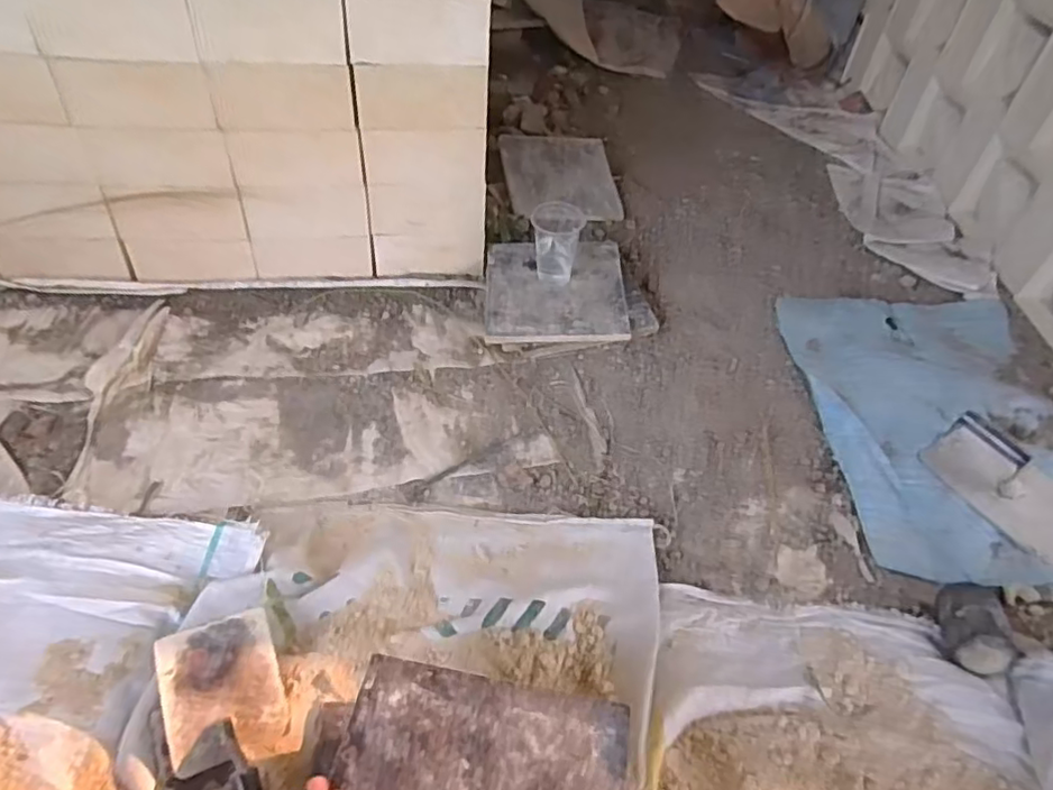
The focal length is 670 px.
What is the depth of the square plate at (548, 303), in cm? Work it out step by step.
Opposite edges: (485, 293), (625, 293)
Physical size ≈ 24.7 cm
Size in the image = 625 − 485 = 140 px
Depth = focal length × physical size ÷ size in the image = 670 × 24.7 ÷ 140 = 118.2 cm
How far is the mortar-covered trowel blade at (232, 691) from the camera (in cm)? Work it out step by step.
Opposite edges: (216, 620), (250, 760)
Physical size ≈ 14.7 cm
Size in the image = √((250 − 216)² + (760 − 620)²) = 144 px
Depth = focal length × physical size ÷ size in the image = 670 × 14.7 ÷ 144 = 68.4 cm
